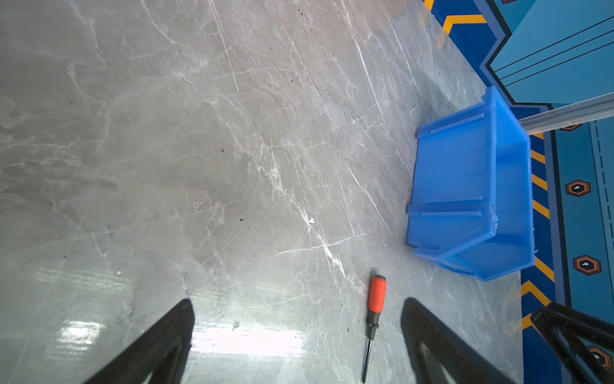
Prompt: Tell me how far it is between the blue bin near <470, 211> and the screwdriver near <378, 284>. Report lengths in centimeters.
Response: 14.5 centimeters

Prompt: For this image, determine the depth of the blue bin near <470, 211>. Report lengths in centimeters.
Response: 27.2 centimeters

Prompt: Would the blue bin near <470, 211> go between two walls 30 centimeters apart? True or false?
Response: true

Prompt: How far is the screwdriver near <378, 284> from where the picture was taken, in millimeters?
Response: 284 millimeters

